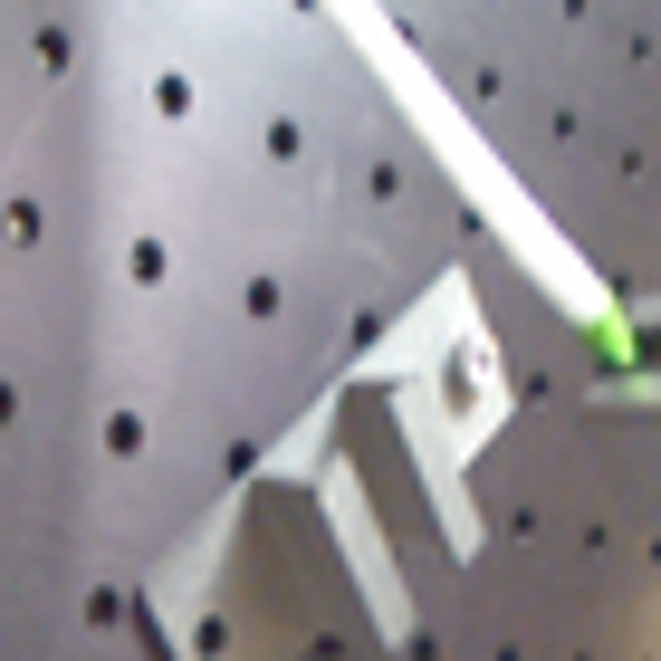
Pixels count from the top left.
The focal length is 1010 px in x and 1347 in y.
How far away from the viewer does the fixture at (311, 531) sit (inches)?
7.3 inches
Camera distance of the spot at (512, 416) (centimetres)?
23.7 centimetres
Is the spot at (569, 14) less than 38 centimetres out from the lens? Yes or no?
yes
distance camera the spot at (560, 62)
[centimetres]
24.6 centimetres
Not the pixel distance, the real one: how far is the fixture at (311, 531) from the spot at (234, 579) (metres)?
0.021 metres
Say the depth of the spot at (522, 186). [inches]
9.4 inches
